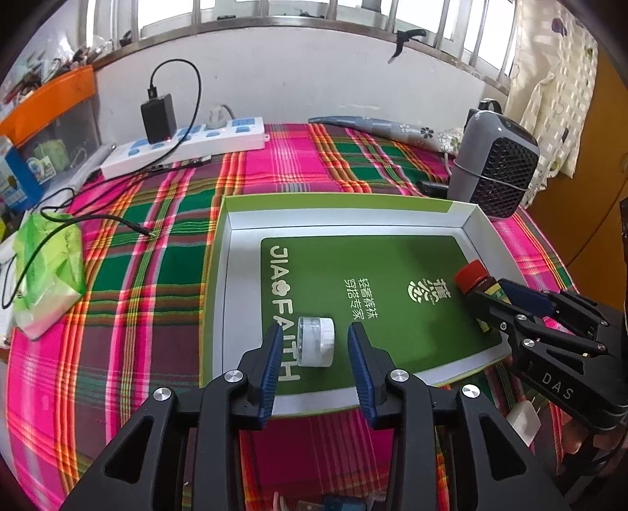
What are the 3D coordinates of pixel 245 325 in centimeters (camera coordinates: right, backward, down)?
(-4.1, -14.3, 3.6)

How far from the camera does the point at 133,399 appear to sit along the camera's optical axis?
0.10m

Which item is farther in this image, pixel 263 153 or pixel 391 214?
pixel 263 153

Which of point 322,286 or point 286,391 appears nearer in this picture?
point 286,391

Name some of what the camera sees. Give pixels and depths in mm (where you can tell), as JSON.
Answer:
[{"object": "box lid", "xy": [219, 275], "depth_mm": 145}, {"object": "small clear jar", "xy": [315, 341]}, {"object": "green mat", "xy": [373, 275], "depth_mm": 175}]

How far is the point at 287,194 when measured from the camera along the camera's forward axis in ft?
0.56

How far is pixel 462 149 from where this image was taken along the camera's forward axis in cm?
19.6

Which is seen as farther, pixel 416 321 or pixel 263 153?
pixel 263 153

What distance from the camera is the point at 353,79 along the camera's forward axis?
16.05 inches

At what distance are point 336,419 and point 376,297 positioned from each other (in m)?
0.09

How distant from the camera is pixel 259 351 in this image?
9.5cm

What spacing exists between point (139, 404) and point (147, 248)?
12.9 cm

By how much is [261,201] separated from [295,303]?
3.09 inches

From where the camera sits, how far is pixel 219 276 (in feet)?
0.48

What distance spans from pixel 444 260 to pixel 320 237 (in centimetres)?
11.2

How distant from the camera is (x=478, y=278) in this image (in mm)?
147

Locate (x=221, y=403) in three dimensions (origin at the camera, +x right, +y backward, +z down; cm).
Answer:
(-2.9, -6.4, 4.3)

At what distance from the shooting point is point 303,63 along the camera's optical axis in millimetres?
365
